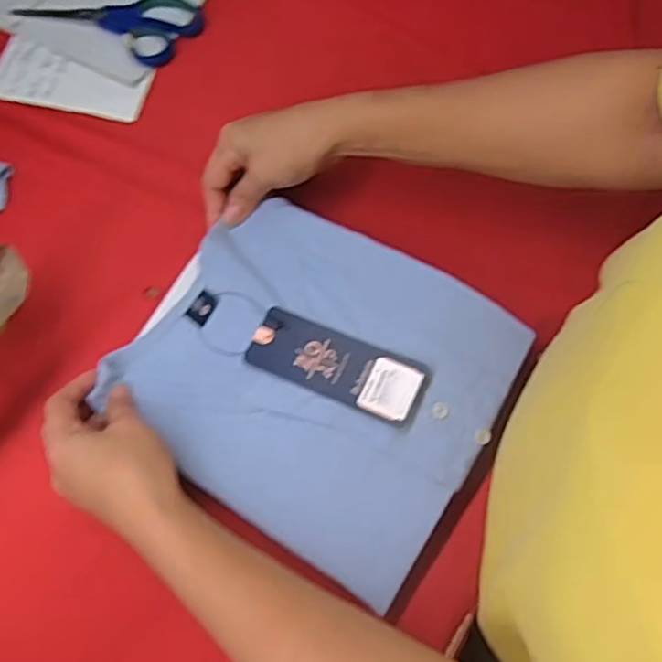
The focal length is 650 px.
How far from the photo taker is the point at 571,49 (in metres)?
0.61

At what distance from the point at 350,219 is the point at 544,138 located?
0.15 meters

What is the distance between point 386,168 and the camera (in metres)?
0.48

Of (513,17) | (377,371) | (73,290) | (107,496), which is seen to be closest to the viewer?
(107,496)

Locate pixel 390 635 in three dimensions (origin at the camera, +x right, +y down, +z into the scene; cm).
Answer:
(3.1, 16.0, 34.3)

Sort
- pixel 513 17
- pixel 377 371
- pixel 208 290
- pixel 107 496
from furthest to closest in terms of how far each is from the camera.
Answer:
pixel 513 17 > pixel 208 290 > pixel 377 371 > pixel 107 496

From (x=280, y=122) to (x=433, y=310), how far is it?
168mm

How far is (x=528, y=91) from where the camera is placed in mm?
404

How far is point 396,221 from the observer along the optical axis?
1.631 feet

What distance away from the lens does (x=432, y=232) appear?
19.56 inches

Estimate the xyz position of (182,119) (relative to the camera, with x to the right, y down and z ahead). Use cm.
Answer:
(-13.1, -18.7, 57.6)

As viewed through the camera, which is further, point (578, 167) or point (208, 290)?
point (208, 290)

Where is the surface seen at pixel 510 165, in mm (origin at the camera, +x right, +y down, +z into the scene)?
(118, -109, 430)

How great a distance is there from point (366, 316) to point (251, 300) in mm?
84

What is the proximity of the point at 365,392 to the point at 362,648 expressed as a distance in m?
0.15

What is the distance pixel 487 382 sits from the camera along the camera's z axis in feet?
1.41

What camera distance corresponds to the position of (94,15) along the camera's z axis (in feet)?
1.98

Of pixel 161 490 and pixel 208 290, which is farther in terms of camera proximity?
pixel 208 290

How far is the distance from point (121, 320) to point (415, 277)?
0.26 metres

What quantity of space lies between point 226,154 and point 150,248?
11.8 cm

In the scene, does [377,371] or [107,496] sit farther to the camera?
[377,371]

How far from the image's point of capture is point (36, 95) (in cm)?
58.5

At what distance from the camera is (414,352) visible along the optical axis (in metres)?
0.43
